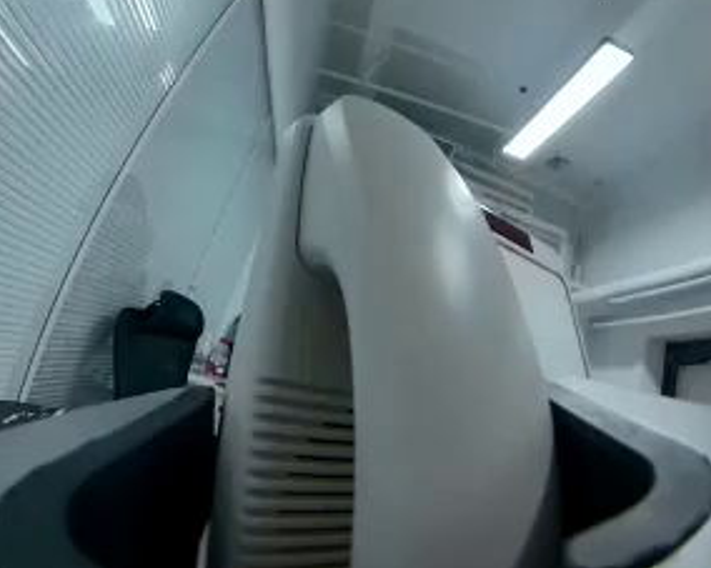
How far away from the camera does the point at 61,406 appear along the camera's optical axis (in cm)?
109.3

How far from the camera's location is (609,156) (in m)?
2.72

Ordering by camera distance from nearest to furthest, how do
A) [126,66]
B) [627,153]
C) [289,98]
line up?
[126,66] → [289,98] → [627,153]

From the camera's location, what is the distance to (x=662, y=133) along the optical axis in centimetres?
225.9

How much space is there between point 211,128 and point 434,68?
197.6cm

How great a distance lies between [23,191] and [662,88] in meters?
3.27

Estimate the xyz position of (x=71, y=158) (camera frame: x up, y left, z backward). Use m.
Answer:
(0.268, 0.694, -0.748)

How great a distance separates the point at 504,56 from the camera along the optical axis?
2.25m

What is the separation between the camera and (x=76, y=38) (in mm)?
576

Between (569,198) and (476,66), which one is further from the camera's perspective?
(569,198)

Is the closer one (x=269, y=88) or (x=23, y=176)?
(x=23, y=176)

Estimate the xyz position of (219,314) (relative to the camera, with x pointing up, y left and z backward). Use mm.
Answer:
(-250, 1023, -2809)

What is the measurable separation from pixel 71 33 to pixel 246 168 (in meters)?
1.60

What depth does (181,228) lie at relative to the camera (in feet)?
5.21

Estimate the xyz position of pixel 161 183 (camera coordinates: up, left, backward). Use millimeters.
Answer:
(339, 711, -1244)

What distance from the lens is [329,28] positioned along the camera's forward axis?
2462 millimetres

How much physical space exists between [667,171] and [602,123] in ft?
2.54

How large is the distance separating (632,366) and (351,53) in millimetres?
3388

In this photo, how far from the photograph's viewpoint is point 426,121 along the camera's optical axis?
3164 millimetres

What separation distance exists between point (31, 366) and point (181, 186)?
0.87 m

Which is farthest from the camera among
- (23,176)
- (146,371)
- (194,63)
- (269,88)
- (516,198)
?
(516,198)

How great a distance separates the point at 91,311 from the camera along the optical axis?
1113 mm

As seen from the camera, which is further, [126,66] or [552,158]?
[552,158]
